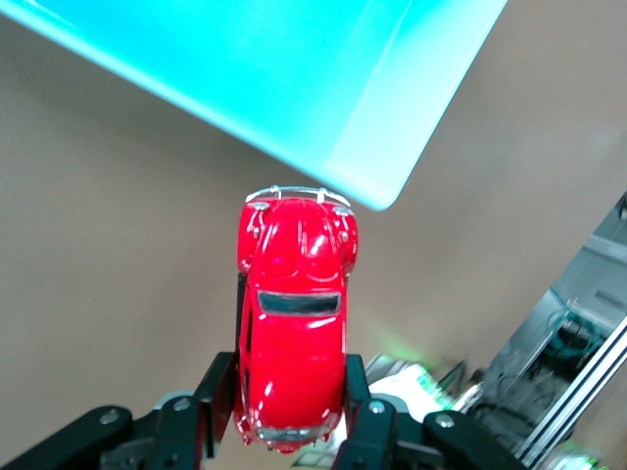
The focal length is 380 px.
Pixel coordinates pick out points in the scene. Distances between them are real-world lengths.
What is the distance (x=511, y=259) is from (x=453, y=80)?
1.557 feet

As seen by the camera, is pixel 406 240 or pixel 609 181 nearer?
pixel 406 240

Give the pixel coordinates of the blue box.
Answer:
(293,77)

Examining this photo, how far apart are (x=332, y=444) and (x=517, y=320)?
0.446 metres

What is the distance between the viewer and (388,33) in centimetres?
33.5

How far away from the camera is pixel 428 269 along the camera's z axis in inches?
21.72

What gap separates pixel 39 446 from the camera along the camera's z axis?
0.097 m

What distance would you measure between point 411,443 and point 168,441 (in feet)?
0.215

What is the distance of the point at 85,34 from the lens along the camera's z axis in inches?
9.52

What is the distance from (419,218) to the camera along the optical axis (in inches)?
19.77

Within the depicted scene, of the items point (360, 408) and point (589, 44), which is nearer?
point (360, 408)

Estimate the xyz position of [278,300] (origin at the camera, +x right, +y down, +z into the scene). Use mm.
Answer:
(-13, 22, 129)

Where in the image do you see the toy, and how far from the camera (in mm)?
(293, 322), 129 mm

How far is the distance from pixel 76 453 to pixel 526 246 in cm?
68.6

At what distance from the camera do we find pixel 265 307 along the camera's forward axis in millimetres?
129

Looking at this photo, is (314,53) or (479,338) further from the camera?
(479,338)

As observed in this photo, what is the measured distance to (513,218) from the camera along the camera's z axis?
0.589 metres

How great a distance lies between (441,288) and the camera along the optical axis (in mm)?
585

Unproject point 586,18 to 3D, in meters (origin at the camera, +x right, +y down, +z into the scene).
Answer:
(0.338, -0.273, 0.470)
